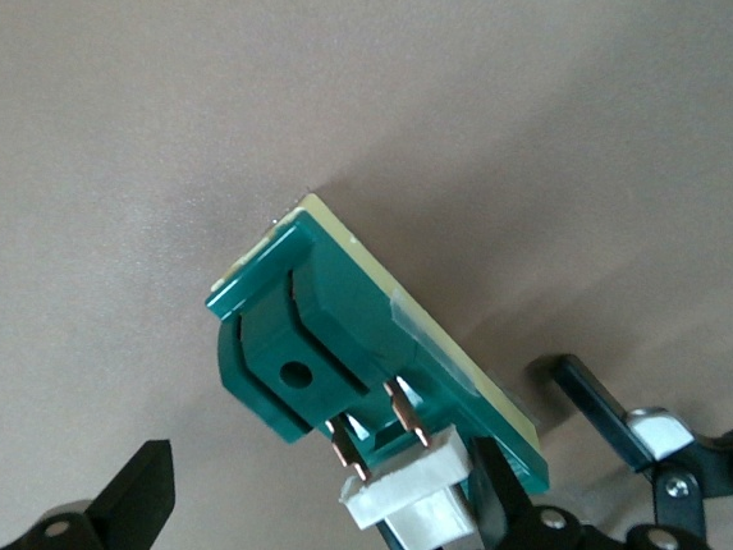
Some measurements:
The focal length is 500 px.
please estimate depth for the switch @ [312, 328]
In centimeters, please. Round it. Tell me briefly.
The camera is 12 centimeters from the switch @ [312, 328].
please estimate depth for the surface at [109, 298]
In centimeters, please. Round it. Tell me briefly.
The camera is 18 centimeters from the surface at [109, 298].
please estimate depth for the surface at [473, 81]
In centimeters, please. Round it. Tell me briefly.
The camera is 14 centimeters from the surface at [473, 81].
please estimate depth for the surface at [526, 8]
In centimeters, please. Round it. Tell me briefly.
The camera is 13 centimeters from the surface at [526, 8].
